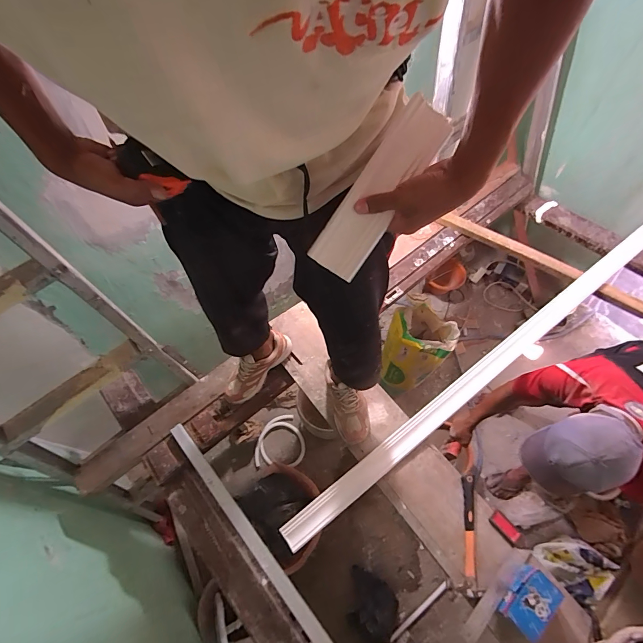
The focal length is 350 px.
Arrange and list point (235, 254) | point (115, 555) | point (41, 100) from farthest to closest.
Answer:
point (115, 555), point (235, 254), point (41, 100)

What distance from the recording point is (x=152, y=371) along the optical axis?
1312mm

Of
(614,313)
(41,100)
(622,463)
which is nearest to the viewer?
(41,100)

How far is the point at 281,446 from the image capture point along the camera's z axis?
179.8 cm

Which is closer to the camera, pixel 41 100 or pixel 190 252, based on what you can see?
pixel 41 100

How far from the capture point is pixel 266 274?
0.752 meters

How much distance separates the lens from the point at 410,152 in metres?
0.459

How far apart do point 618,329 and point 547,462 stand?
1.651 meters

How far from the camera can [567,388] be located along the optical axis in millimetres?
1028

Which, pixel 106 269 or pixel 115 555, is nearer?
pixel 106 269

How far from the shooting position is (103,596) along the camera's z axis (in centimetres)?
106.9

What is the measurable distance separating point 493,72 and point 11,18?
38.8 centimetres

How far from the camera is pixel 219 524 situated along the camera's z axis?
3.472 ft

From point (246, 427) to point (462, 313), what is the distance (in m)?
1.415

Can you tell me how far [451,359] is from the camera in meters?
1.975

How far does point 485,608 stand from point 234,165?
1.104 m

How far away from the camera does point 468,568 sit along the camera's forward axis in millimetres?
910

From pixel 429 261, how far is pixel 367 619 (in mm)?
1468

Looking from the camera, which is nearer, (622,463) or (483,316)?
(622,463)

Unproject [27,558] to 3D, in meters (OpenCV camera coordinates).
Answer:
(-0.799, 0.644, 0.956)

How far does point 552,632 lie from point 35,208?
5.286 feet

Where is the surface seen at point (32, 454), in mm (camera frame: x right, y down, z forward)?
(-828, 380, 1005)

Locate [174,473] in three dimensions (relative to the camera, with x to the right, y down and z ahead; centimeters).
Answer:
(-45.9, 47.3, 109.6)
